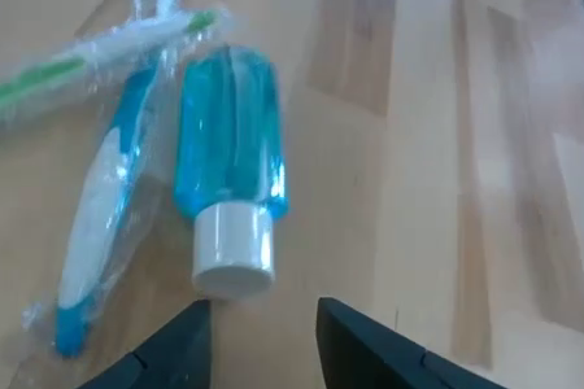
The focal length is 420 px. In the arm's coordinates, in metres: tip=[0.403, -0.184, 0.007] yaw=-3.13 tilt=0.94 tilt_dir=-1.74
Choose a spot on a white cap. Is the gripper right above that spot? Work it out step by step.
White cap: pixel (234, 247)
Spot straight below the gripper: (254, 330)
Gap right in the image ≈ -0.011 m
Gap up in the image ≈ 0.013 m
Image right, in the arm's axes = (cos(yaw), sin(yaw)) = (cos(-3.13), sin(-3.13)) = (-1.000, -0.012)
Image up, in the arm's axes = (-sin(yaw), cos(yaw)) = (0.012, -1.000)
Move = gap right × image right + gap up × image up = -0.011 × (-1.000, -0.012) + 0.013 × (0.012, -1.000) = (0.011, -0.013) m
New position = tip + move = (0.403, -0.184) + (0.011, -0.013) = (0.414, -0.197) m
Length of the move = √(0.011² + (-0.013)²) = 0.017 m
Lined up (within 0.02 m)? 0.017 < 0.02, so yes
